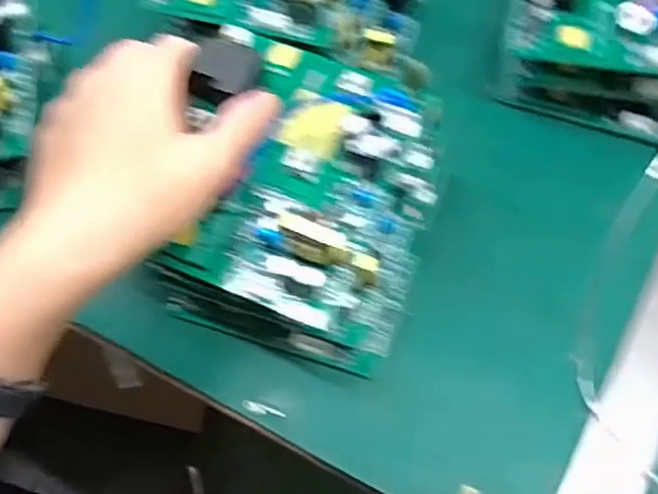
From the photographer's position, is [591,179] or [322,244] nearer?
[322,244]

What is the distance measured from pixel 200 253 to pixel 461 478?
0.161 meters

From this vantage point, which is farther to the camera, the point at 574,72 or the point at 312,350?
the point at 574,72

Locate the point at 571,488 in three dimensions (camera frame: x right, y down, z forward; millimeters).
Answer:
(111, 111, 303)

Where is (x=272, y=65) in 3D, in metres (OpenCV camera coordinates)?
(-0.028, -0.090, 0.357)

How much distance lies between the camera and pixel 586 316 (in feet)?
1.133

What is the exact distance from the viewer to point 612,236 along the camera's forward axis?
363mm

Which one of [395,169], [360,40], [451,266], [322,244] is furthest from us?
[360,40]

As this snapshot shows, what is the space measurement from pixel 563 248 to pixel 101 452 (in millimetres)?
877

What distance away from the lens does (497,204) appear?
0.381m

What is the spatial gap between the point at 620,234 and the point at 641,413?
0.096 m

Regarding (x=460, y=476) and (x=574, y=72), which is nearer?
(x=460, y=476)

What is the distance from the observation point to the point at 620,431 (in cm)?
31.2

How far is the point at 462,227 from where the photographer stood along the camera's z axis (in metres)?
0.378

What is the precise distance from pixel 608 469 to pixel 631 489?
1.3 cm

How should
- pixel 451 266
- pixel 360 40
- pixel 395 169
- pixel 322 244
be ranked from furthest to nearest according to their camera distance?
pixel 360 40 → pixel 451 266 → pixel 395 169 → pixel 322 244

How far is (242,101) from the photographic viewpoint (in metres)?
0.323

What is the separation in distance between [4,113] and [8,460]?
79.8 centimetres

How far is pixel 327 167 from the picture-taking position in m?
0.327

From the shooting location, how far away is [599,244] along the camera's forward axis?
36.3 centimetres

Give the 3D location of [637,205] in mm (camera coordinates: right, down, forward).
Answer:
(166, -21, 368)

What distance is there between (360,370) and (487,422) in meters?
0.067

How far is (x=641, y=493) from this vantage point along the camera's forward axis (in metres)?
0.300
